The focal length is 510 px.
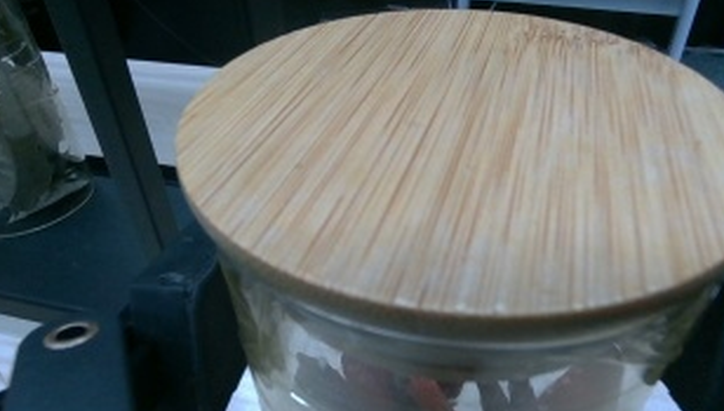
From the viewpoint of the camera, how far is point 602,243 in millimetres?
47

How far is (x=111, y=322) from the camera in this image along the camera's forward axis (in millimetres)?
67

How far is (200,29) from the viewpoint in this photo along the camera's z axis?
172.1 cm

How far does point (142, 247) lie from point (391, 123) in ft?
0.435

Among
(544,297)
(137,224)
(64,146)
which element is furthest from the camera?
(64,146)

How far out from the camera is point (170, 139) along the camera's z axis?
0.368 m

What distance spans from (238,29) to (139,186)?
170.3 centimetres

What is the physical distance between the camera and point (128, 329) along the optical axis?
69 mm

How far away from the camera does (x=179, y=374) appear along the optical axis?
7.0 cm

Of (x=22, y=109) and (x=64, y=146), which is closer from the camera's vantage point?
(x=22, y=109)

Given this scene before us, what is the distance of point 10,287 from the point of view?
238mm

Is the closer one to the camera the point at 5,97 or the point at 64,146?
the point at 5,97

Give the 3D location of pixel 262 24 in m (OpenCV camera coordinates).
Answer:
(-0.042, -0.077, 0.218)

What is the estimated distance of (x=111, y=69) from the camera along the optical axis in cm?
13.5

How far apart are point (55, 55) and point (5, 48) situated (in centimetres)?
30.9

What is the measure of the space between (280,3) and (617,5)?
1826 millimetres

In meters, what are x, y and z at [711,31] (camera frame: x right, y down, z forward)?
(1.333, -0.664, 1.843)

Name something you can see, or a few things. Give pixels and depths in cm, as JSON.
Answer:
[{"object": "round bamboo lid", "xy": [476, 156], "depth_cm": 5.7}]
